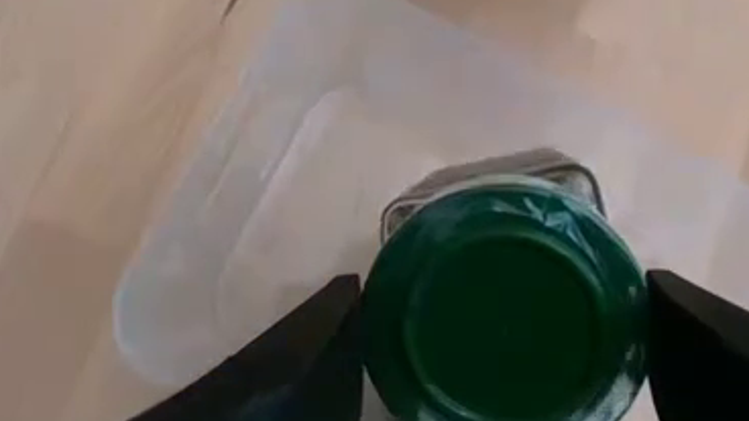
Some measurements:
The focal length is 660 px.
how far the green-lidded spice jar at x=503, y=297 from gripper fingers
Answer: Around 1.5 cm.
